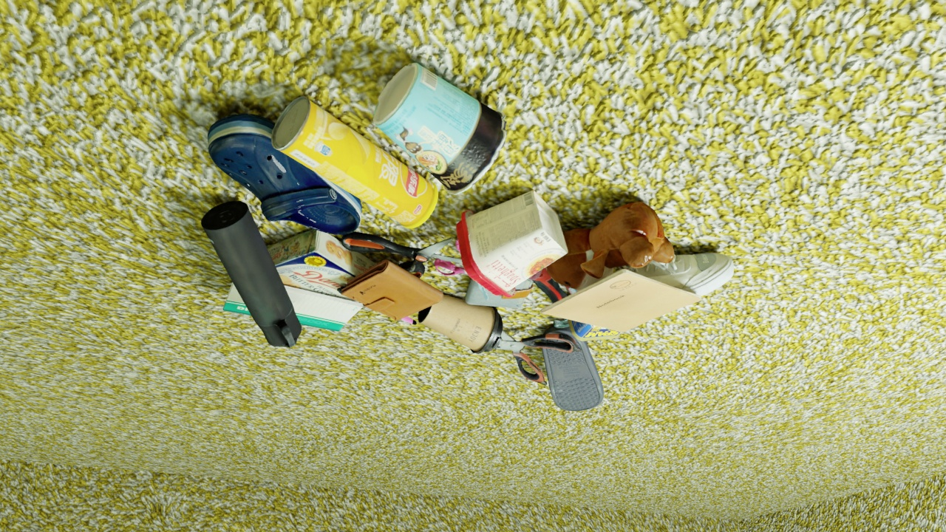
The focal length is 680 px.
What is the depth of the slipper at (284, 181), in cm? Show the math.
Edge pixels: (216, 121), (342, 234)
Actual size across the view ≈ 21.7 cm
Size in pixels = √((342 - 216)² + (234 - 121)²) = 169 px
Distance = focal length × actual size / size in pixels = 680 × 21.7 / 169 = 87.3 cm
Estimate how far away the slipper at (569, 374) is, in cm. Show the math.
Edge pixels: (557, 327), (583, 410)
Actual size across the view ≈ 17.9 cm
Size in pixels = √((583 - 557)² + (410 - 327)²) = 87 px
Distance = focal length × actual size / size in pixels = 680 × 17.9 / 87 = 139.9 cm
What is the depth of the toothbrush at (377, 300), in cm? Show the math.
Edge pixels: (354, 280), (419, 310)
Actual size across the view ≈ 12.2 cm
Size in pixels = √((419 - 354)² + (310 - 280)²) = 72 px
Distance = focal length × actual size / size in pixels = 680 × 12.2 / 72 = 115.2 cm
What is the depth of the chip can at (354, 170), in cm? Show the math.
Edge pixels: (280, 116), (429, 217)
Actual size across the view ≈ 22.2 cm
Size in pixels = √((429 - 280)² + (217 - 116)²) = 180 px
Distance = focal length × actual size / size in pixels = 680 × 22.2 / 180 = 83.9 cm
